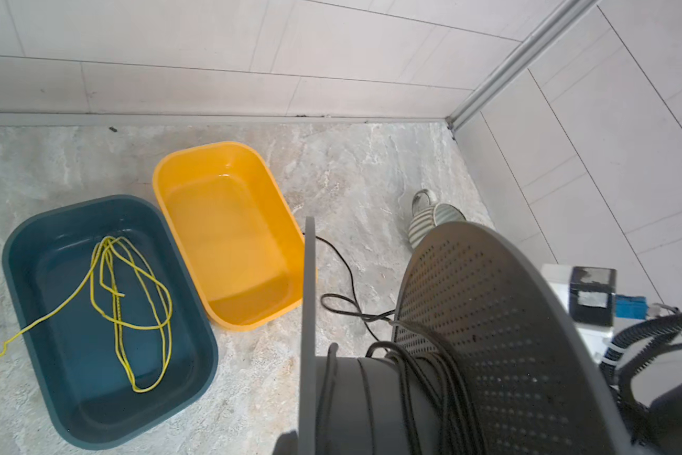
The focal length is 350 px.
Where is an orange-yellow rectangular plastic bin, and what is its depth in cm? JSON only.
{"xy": [240, 243], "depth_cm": 52.7}
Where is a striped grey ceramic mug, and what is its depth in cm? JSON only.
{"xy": [432, 212], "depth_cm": 60.3}
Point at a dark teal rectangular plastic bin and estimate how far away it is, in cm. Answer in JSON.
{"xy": [100, 413], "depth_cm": 38.9}
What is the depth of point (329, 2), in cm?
50.6
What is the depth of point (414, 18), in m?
0.58
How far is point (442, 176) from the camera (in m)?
0.77
